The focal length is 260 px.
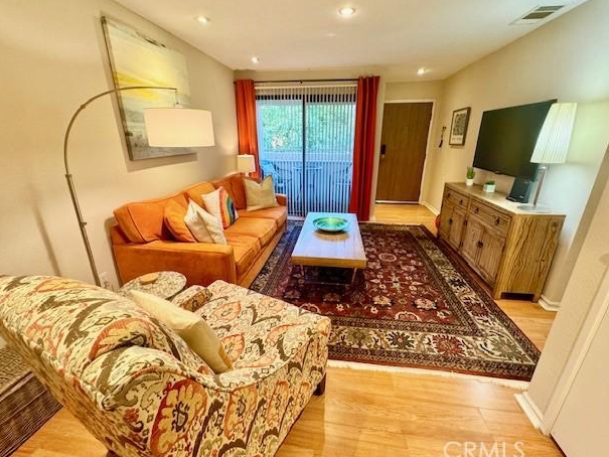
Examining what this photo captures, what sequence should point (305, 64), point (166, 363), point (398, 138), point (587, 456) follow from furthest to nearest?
point (398, 138) > point (305, 64) > point (587, 456) > point (166, 363)

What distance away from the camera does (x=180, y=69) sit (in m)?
2.62

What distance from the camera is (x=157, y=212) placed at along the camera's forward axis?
2.08 meters

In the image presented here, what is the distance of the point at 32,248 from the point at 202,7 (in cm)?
206

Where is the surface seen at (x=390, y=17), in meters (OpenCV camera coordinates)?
(0.71, -1.76, 2.15)

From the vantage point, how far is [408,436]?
4.21 ft

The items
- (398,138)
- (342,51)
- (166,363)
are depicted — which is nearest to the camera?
(166,363)

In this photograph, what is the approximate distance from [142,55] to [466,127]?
397 cm

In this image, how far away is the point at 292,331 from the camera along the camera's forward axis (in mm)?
1186

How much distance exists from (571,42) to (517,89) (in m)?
0.60

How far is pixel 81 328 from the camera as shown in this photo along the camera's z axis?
578mm

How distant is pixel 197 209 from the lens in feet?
6.95

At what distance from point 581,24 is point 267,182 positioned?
3.17 metres

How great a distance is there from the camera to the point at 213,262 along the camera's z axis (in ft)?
6.12

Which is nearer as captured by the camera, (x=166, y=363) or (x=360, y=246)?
(x=166, y=363)

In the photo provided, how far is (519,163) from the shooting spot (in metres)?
2.41

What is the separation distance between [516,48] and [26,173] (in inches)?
165

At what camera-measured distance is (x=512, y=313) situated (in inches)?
83.9

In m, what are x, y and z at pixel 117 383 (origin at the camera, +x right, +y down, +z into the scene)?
(-0.33, 0.28, 0.47)

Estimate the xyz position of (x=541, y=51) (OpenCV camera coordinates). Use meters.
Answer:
(2.13, -1.59, 2.33)

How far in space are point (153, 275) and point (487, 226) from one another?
2.78 m

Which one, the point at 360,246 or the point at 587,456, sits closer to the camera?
the point at 587,456

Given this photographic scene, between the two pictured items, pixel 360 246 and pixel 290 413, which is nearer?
pixel 290 413
